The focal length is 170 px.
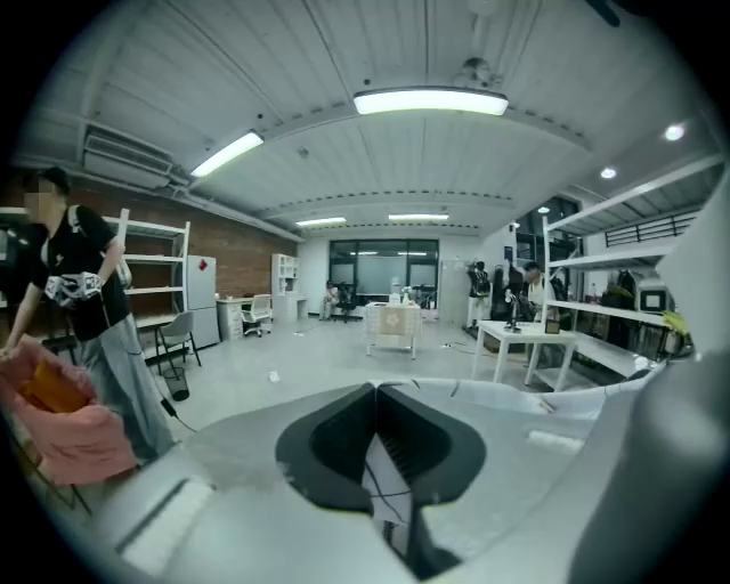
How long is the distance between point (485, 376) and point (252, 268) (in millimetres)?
5065

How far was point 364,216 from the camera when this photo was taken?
4.15 m

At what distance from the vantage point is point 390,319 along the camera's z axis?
241.6 centimetres

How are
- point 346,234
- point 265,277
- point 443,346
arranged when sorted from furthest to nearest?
point 346,234
point 265,277
point 443,346

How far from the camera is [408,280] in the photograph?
4.84 meters

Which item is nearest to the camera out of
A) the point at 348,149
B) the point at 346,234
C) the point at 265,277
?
the point at 348,149

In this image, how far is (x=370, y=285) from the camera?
505.9 centimetres

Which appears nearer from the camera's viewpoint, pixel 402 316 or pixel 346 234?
pixel 402 316

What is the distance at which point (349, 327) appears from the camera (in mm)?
4117

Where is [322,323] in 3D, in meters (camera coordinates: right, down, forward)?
(-1.295, 0.759, 4.425)

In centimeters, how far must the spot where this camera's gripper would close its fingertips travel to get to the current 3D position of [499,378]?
158.3

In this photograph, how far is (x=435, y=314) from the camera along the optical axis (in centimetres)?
467.7

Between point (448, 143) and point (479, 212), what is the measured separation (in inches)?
90.07

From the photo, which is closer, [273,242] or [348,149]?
[348,149]

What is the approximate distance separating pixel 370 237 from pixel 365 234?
0.17m

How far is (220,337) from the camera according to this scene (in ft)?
8.60

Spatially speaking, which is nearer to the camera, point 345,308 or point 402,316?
point 402,316

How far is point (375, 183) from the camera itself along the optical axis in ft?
8.61

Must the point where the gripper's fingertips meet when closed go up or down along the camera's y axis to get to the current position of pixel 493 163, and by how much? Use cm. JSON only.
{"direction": "up", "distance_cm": 184.0}

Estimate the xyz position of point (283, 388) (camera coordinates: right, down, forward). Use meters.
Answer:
(-0.909, 0.973, 1.540)

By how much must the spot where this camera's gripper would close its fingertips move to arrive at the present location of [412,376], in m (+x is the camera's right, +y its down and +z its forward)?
(0.492, 0.945, 1.828)

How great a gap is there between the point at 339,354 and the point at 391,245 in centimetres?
345.8

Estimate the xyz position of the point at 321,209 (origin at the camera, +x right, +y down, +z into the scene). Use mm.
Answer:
(-1043, -1793, 3293)

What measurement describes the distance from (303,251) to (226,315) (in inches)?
126.55

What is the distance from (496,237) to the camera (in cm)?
417.7

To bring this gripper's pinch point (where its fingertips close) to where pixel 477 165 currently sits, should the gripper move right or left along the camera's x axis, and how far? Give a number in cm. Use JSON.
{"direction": "right", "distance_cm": 147.6}

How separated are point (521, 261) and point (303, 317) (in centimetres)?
694.3
